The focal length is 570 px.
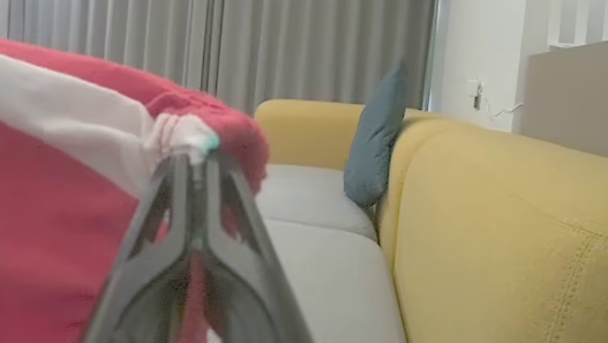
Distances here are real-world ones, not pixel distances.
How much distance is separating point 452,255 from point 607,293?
330 millimetres

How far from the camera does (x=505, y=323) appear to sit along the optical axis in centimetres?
59.3

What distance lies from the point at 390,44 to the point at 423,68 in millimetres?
256

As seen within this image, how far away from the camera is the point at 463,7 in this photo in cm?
281.5

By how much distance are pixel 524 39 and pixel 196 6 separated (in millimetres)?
2508

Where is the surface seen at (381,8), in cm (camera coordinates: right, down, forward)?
(48.4, -104.3, 372.2)

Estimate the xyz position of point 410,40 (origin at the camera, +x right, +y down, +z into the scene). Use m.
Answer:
(0.657, -0.831, 3.737)

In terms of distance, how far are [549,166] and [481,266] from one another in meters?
0.18

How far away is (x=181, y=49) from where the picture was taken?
379.1cm

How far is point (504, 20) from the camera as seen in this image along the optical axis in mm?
2027

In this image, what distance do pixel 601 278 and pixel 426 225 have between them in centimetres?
60.7

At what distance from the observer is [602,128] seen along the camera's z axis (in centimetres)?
123.7

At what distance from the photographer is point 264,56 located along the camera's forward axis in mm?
3799

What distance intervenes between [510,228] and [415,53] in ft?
10.51

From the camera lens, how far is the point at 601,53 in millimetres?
1269

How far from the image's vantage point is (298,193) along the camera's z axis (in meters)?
2.08

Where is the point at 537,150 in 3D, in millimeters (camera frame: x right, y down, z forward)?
(352, -35, 957)

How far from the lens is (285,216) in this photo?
1735mm
